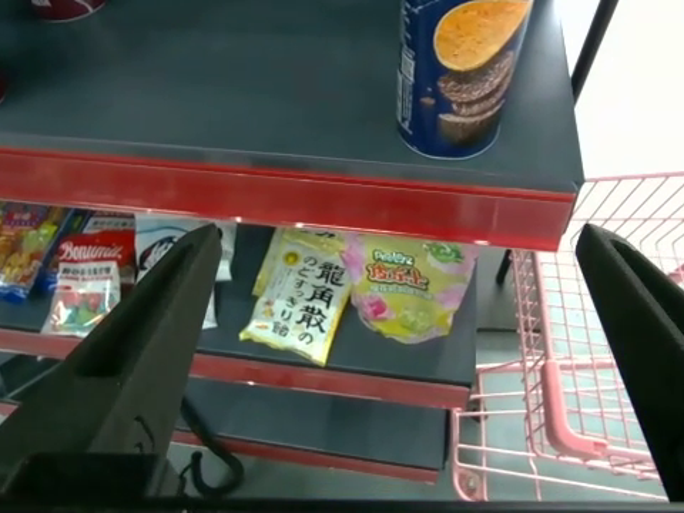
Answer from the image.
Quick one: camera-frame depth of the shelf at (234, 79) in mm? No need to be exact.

roughly 343 millimetres

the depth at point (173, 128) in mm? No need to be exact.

roughly 315 millimetres

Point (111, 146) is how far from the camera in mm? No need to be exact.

roughly 312 millimetres

